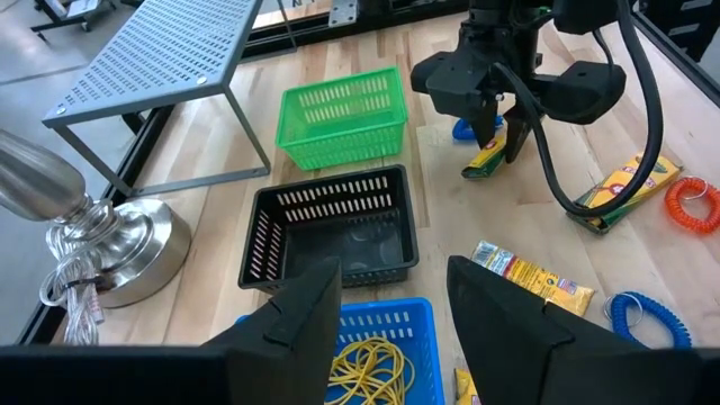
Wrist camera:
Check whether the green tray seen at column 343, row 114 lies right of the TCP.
Nope.
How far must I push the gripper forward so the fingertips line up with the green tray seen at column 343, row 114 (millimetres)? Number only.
411
